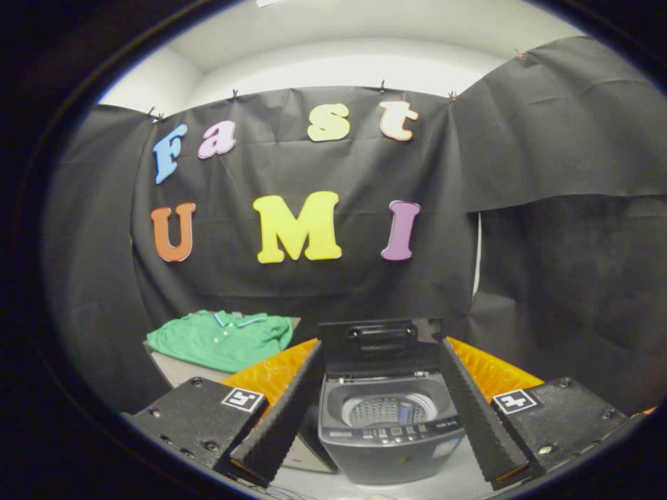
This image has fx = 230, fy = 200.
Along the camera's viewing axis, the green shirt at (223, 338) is 47.9 cm out.
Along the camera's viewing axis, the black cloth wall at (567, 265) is 40.5 cm out.
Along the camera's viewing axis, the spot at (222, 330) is 51.6 cm out.
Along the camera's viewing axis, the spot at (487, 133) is 61.7 cm out.
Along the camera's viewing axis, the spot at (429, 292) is 95.3 cm out.
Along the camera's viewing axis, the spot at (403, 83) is 83.8 cm out.
